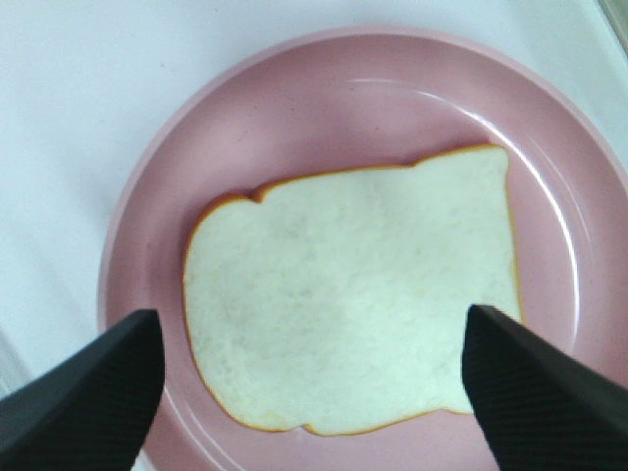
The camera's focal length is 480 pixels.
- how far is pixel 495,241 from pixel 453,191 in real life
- Roughly 1.0 inches.
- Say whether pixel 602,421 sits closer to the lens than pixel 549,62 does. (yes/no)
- Yes.
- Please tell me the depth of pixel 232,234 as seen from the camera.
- Roughly 7.1 inches.
